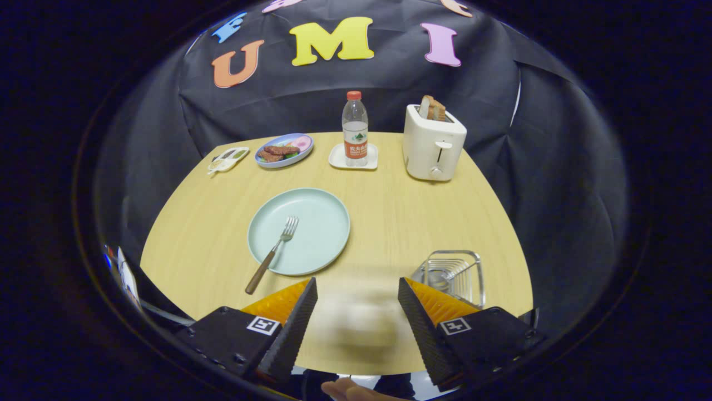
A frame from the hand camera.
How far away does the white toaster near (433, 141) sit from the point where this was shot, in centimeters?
34.3 cm
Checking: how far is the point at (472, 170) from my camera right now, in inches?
18.5 in
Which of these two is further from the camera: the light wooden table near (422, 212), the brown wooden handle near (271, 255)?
The light wooden table
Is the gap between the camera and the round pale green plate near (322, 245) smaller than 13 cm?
No
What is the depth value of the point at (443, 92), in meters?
0.573 m
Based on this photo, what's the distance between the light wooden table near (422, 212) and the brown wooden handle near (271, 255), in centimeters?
31.2 cm
